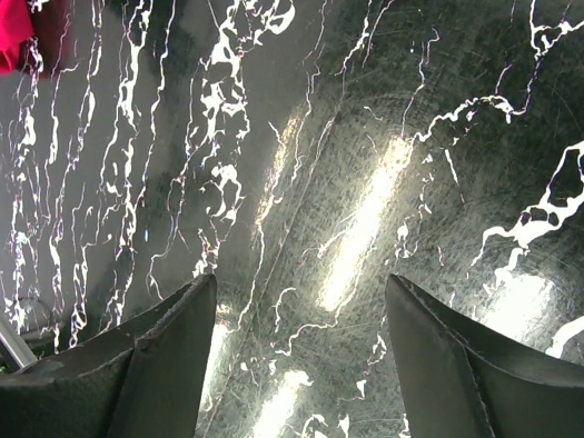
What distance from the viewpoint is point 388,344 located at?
256mm

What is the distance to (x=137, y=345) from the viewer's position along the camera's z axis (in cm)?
8.7

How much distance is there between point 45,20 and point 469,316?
18.37 inches

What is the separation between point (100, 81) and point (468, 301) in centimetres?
35.4

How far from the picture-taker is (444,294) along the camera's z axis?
23.1 cm

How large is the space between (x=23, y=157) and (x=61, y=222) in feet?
0.329

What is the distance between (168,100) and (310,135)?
0.137 metres

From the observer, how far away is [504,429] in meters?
0.061

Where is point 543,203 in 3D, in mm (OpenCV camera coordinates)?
(116, -7, 197)

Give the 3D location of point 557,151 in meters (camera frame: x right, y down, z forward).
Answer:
(0.119, -0.030, 0.190)

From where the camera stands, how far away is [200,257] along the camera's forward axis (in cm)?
34.6

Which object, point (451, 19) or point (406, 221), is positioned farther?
point (406, 221)

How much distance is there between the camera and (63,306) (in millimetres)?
504

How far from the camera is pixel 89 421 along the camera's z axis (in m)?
0.062

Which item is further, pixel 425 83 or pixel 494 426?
pixel 425 83

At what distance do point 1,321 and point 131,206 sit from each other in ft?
1.295

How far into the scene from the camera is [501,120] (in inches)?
7.98

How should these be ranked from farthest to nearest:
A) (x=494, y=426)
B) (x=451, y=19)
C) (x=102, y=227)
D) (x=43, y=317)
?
1. (x=43, y=317)
2. (x=102, y=227)
3. (x=451, y=19)
4. (x=494, y=426)

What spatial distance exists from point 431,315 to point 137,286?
35.4 cm

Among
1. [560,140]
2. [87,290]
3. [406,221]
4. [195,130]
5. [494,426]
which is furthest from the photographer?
[87,290]

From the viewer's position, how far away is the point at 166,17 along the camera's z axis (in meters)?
0.330

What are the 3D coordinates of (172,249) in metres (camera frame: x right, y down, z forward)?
(-0.099, 0.026, 0.366)

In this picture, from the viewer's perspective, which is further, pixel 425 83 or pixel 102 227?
pixel 102 227
